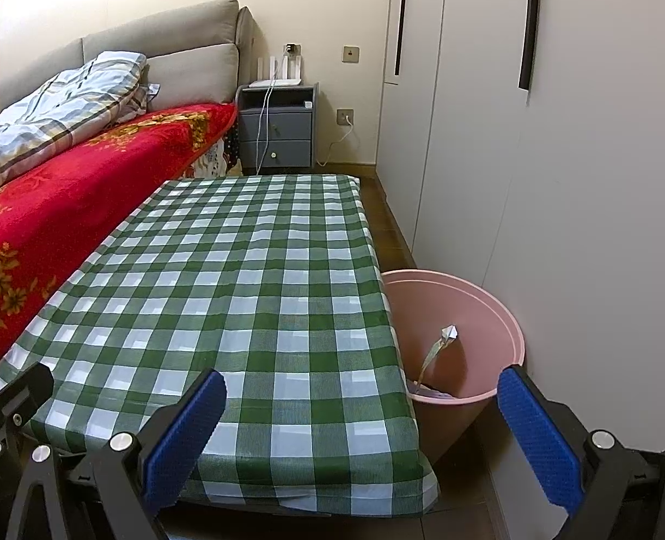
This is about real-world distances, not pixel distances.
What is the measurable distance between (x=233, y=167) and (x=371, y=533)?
1.306 metres

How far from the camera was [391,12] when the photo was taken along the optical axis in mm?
1244

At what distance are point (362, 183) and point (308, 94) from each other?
1.860ft

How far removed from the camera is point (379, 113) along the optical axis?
1613 mm

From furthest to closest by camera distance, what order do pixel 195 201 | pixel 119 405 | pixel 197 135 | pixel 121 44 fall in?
pixel 121 44 > pixel 197 135 > pixel 195 201 > pixel 119 405

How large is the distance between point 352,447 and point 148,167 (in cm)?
74.3

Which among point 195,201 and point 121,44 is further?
point 121,44

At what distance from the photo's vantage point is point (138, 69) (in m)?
1.076

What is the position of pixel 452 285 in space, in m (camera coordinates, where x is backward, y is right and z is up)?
(-0.498, 0.187, -0.024)

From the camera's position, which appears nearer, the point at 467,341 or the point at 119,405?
the point at 119,405

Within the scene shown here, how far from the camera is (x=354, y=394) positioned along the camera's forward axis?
0.281 meters

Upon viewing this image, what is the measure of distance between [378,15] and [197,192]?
1381mm

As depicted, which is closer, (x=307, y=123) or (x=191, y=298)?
(x=191, y=298)

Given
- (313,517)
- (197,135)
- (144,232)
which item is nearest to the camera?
(313,517)

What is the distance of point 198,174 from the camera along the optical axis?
970 millimetres

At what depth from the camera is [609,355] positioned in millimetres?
232

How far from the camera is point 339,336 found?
1.123 feet

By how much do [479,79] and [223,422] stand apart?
642 mm

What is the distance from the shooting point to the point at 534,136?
0.356 metres

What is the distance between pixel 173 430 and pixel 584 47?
1.481 ft

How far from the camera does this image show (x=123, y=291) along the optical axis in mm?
395

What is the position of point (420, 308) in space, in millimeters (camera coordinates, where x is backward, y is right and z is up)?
(-526, 142, -63)

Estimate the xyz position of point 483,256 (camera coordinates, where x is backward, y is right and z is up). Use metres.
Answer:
(-0.529, 0.257, 0.025)
